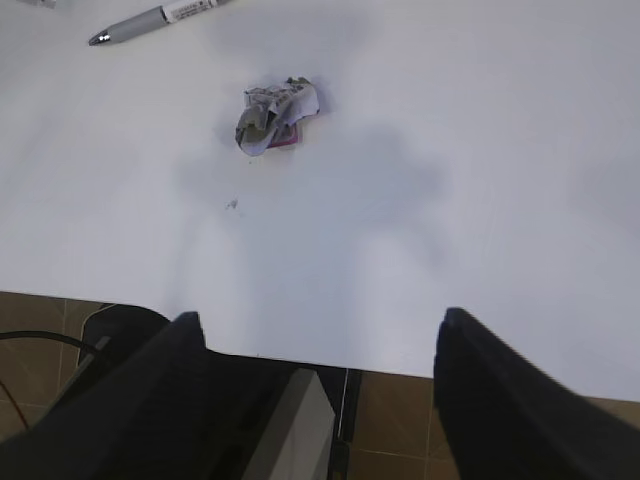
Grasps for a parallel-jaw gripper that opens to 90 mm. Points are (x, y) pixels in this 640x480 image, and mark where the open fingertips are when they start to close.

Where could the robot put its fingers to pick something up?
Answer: [[252, 78], [298, 148]]

